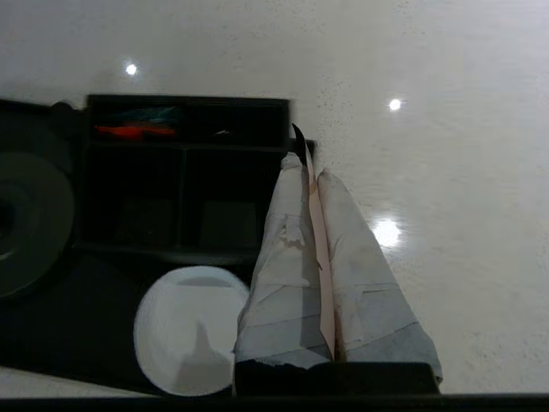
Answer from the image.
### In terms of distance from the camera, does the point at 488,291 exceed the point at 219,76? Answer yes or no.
No.

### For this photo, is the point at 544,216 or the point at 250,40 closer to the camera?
The point at 544,216 is nearer.

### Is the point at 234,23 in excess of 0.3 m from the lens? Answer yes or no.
Yes.

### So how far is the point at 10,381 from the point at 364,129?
Straight line: 0.391 m.

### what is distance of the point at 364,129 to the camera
I'd estimate 0.380 m.

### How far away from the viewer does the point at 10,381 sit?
It's about 0.305 m away.

